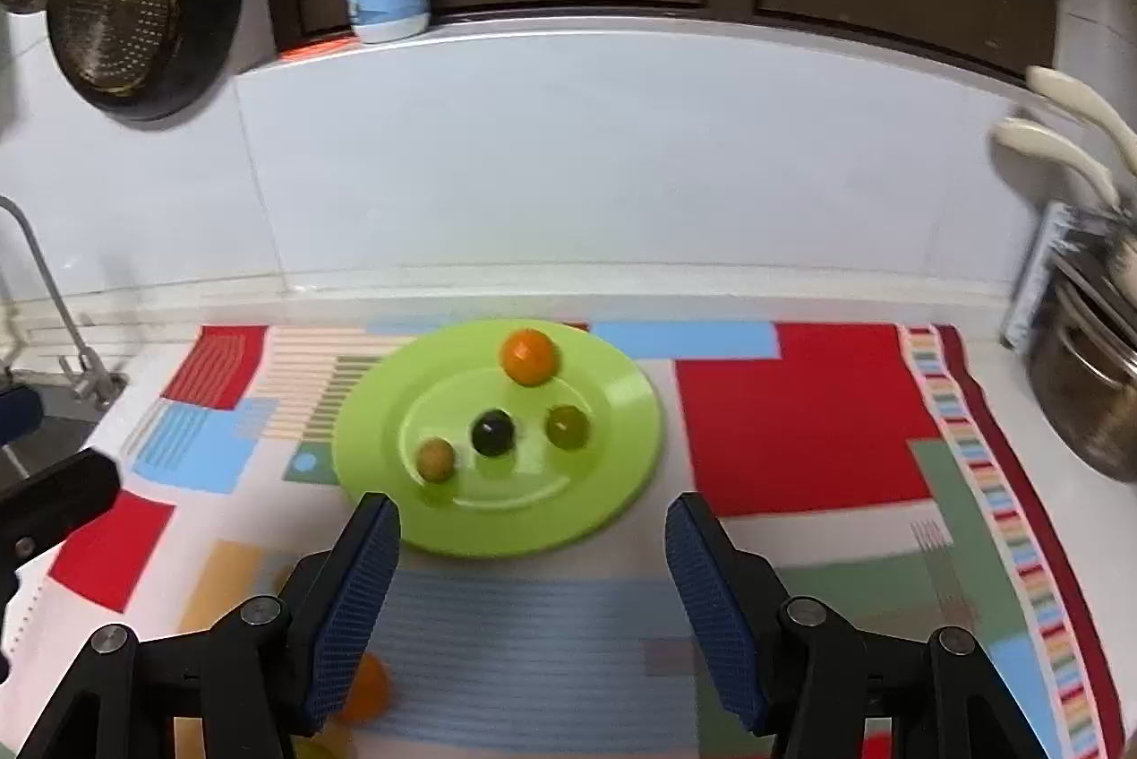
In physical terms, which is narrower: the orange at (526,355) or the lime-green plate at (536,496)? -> The orange
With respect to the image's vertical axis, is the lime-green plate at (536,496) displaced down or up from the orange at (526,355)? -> Down
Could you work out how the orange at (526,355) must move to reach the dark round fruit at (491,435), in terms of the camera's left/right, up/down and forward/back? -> 2.2 centimetres to the left, 5.1 centimetres down and 4.5 centimetres back
